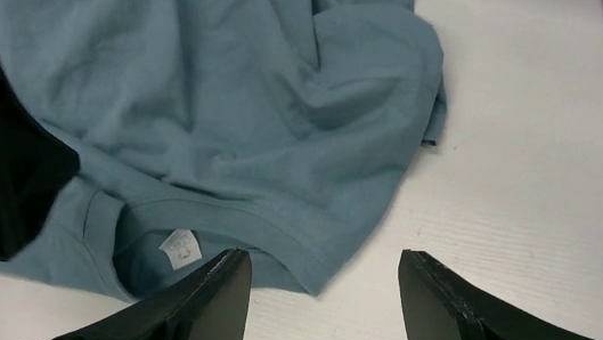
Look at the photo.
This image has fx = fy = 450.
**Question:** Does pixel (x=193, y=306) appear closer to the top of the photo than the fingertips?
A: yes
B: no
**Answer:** B

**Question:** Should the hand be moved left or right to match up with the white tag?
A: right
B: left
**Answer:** B

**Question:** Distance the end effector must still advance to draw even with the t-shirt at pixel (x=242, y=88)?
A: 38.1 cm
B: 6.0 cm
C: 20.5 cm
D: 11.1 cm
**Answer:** C

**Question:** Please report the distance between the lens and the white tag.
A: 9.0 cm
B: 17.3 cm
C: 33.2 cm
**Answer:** C

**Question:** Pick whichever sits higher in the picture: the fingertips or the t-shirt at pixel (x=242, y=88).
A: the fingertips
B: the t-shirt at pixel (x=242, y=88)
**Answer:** B

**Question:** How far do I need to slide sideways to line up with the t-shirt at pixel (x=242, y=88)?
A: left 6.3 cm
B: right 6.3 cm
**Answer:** A

